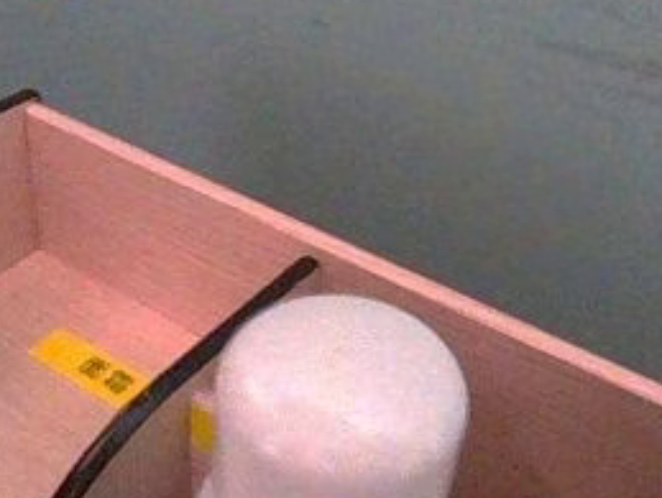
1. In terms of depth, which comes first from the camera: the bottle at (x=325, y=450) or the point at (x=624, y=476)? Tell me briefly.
The bottle at (x=325, y=450), it seems.
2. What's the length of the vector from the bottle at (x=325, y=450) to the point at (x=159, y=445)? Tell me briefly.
About 0.089 m.
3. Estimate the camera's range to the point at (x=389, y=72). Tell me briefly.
Close to 0.335 m.
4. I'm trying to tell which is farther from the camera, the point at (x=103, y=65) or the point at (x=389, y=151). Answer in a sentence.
The more distant is the point at (x=103, y=65).
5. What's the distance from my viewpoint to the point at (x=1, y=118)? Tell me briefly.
Close to 0.291 m.
